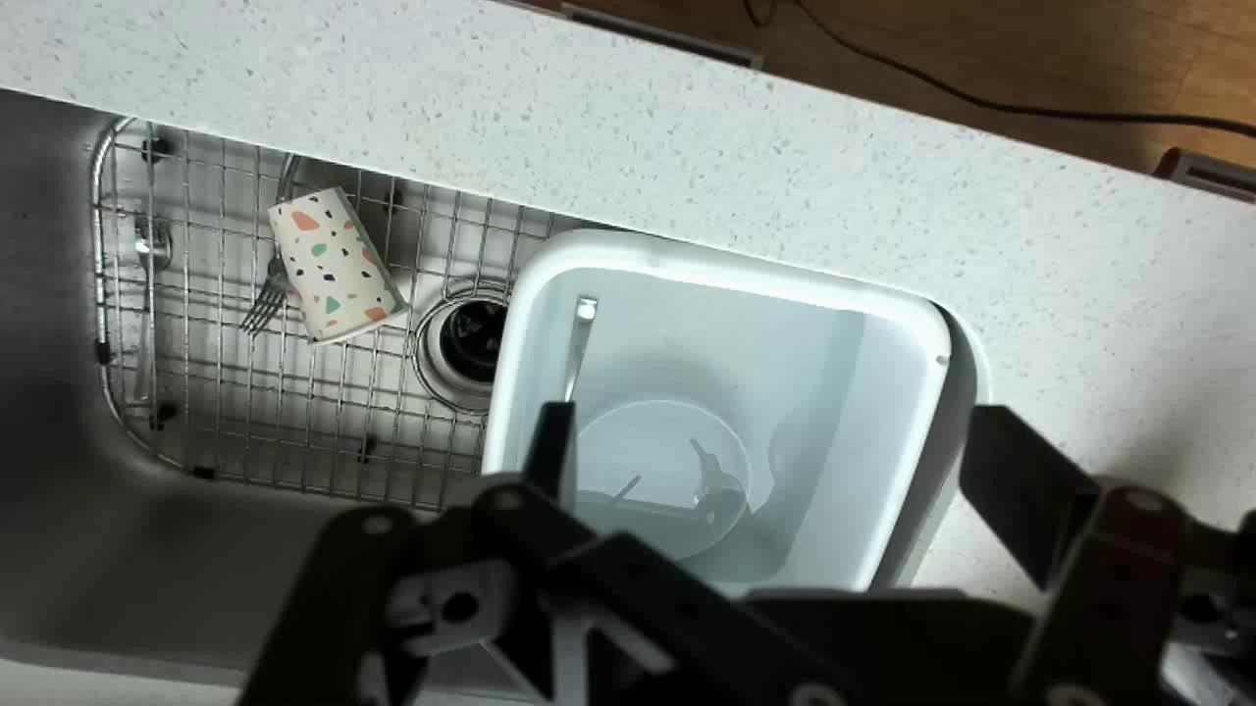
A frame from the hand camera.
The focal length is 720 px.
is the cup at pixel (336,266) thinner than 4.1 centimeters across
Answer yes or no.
no

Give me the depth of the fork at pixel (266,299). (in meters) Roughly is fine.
about 0.65 meters

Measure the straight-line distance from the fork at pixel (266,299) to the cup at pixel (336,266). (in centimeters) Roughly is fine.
about 13 centimeters

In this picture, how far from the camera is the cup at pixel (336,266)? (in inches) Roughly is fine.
about 22 inches

